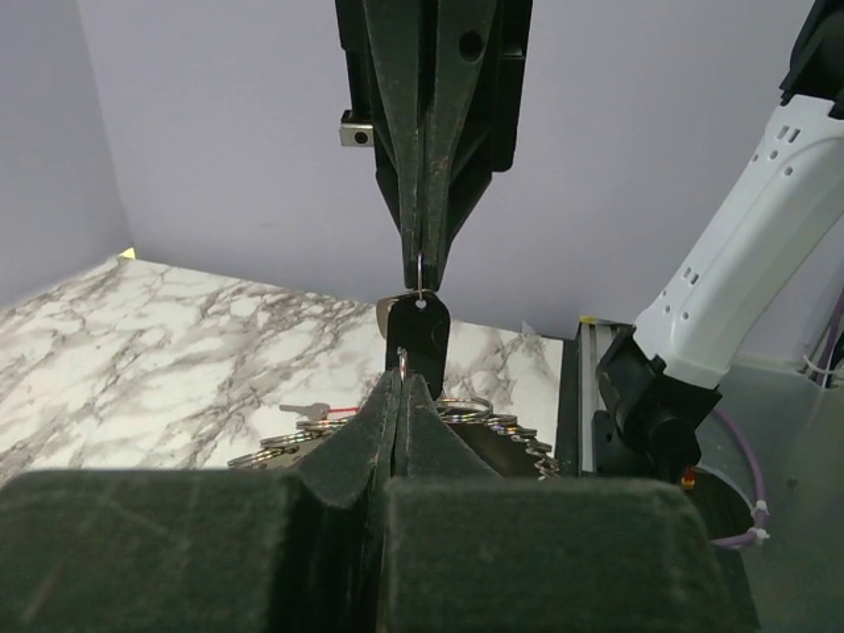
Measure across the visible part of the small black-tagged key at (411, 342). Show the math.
Actual size ≈ 2.1 cm
Endpoints: (387, 340), (446, 347)
Size in pixels = sqrt((446 - 387)^2 + (347 - 340)^2) = 59 px
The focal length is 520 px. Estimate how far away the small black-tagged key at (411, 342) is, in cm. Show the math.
Distance from the camera = focal length * actual size / size in pixels = 520 * 2.1 / 59 = 18.5 cm
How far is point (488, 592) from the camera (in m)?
0.03
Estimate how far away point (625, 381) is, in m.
0.40
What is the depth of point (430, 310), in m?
0.18
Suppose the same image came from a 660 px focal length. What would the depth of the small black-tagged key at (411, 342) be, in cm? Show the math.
Distance from the camera = focal length * actual size / size in pixels = 660 * 2.1 / 59 = 23.5 cm
